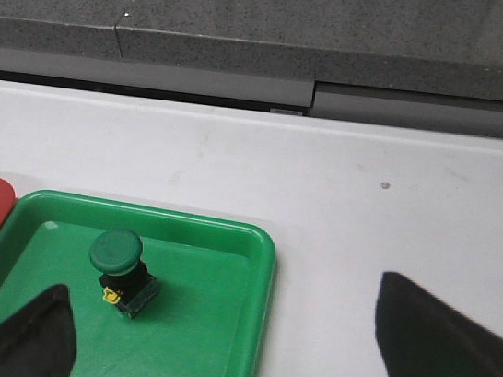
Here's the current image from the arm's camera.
The breadth of the green button at pixel 115,252 is about 3.8cm.
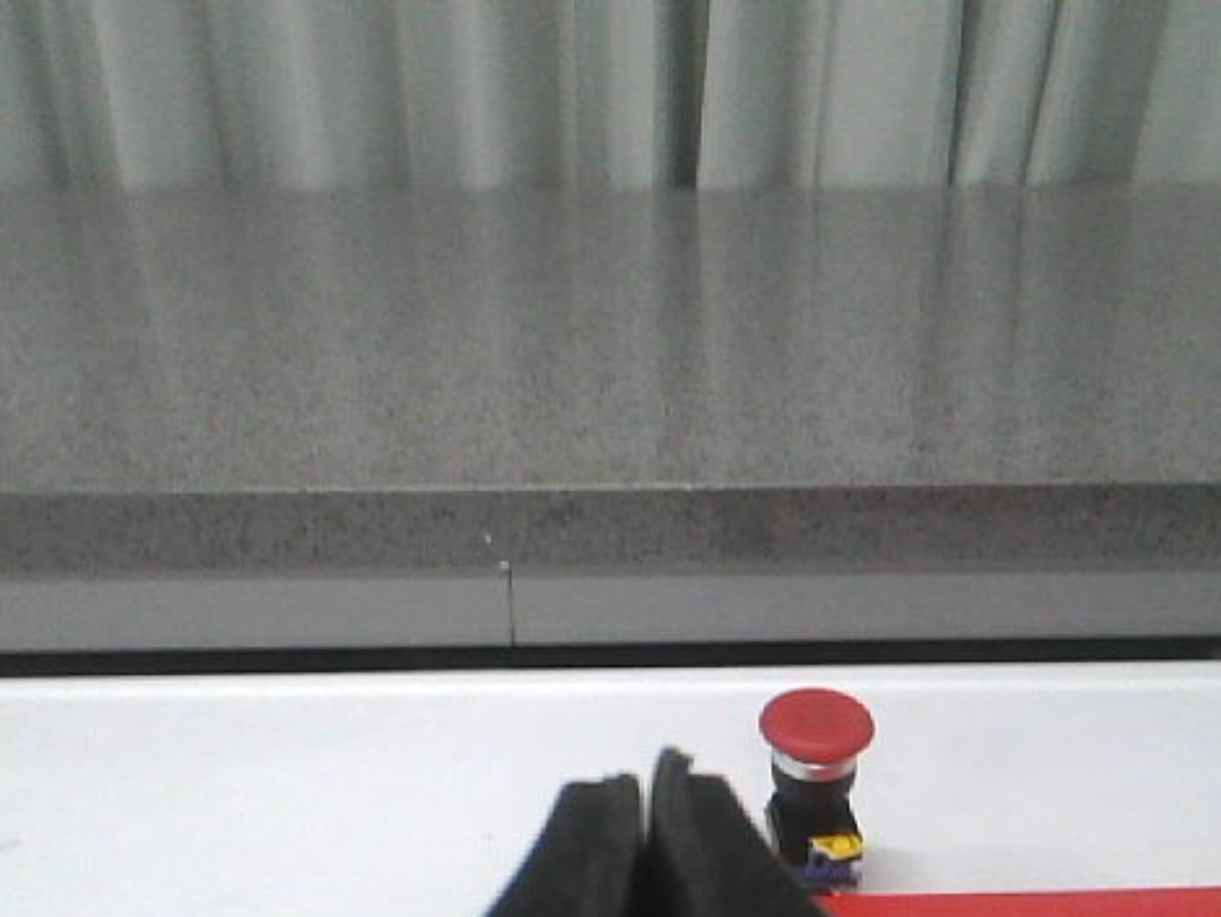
The breadth of the red button at pixel 814,726 is about 3.8cm.
